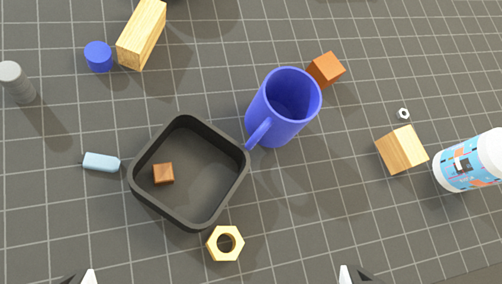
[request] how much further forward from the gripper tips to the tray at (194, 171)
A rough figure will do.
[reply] Roughly 12 inches ahead of the tips.
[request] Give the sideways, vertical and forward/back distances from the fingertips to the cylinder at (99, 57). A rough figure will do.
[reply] To get to the cylinder at (99, 57): 7 inches to the left, 0 inches up and 14 inches forward.
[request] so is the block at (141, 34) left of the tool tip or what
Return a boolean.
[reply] True
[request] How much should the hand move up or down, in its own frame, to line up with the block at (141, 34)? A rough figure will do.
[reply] The block at (141, 34) is 1 inch up.
